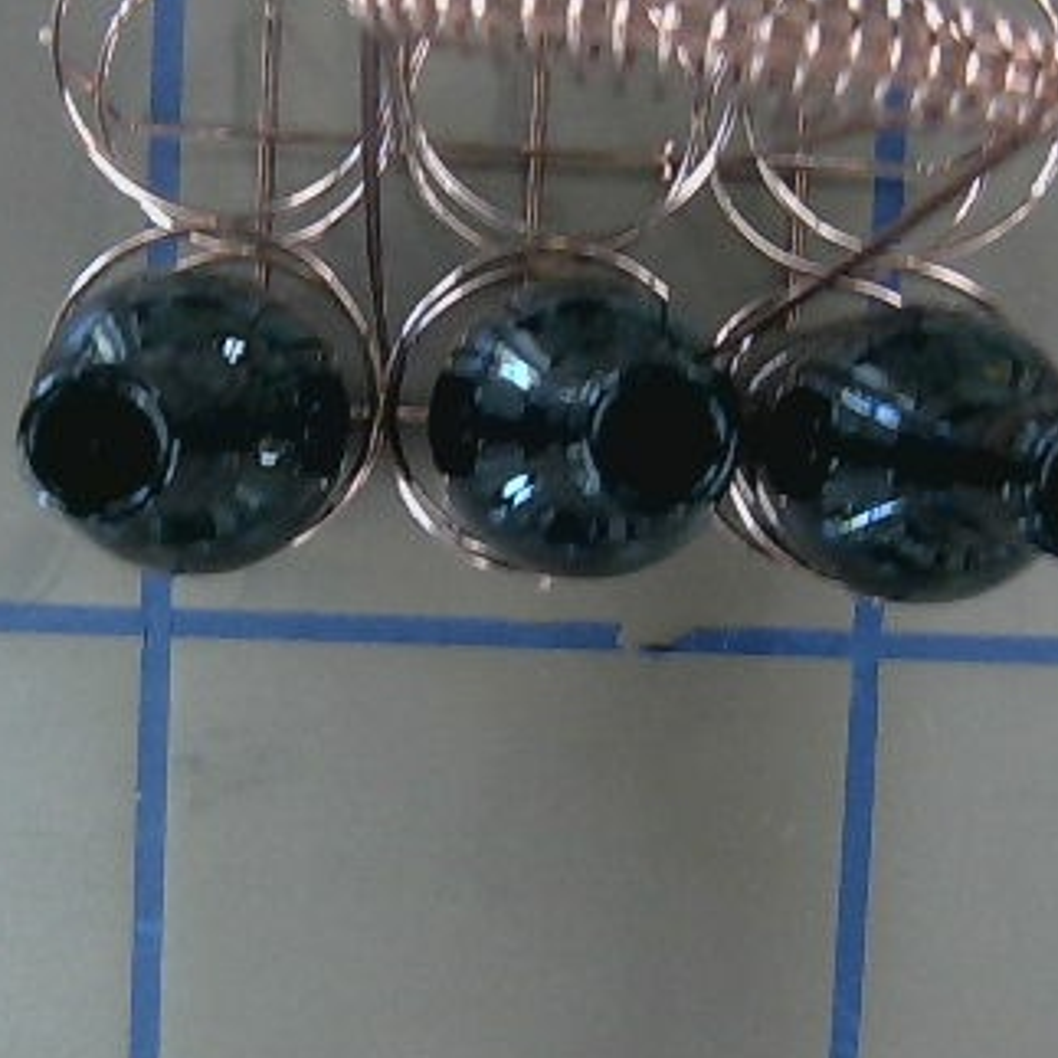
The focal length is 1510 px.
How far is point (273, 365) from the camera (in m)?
0.323
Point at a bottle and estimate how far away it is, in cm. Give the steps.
Position in the image: (922, 453)
Endpoints: (958, 309), (958, 597)
Span in the image = 597 - 309 = 288 px
Real span ≈ 6.6 cm
Depth = focal length * real span / span in the image = 1510 * 6.6 / 288 = 34.6 cm
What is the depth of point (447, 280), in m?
0.496
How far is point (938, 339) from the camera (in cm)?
34.0
